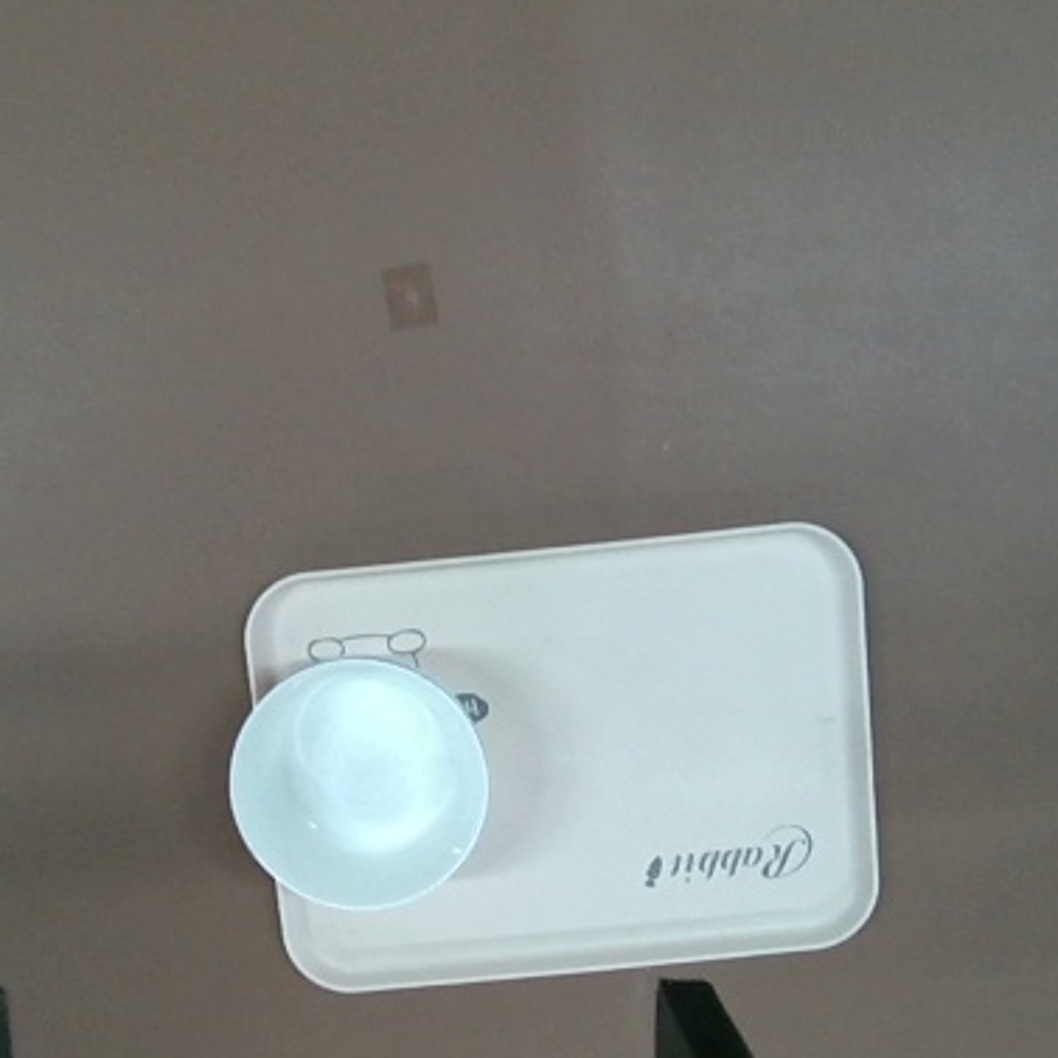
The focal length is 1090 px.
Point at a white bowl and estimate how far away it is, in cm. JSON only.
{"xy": [357, 764], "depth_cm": 53.8}
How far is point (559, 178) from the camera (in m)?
0.517
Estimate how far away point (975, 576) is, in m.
0.536
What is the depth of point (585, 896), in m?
0.559
